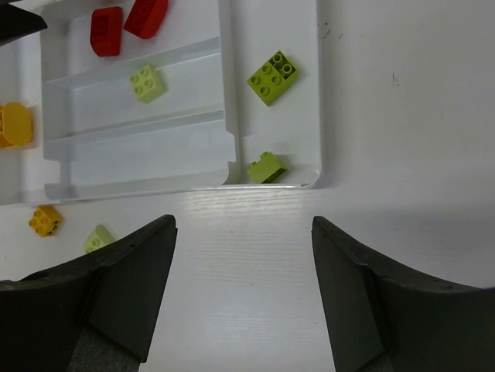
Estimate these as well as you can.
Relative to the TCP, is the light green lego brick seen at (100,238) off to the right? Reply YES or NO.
NO
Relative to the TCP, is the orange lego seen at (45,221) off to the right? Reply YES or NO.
NO
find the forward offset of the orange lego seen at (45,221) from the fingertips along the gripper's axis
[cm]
14.3 cm
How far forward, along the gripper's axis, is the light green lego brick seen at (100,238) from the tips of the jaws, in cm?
11.4 cm
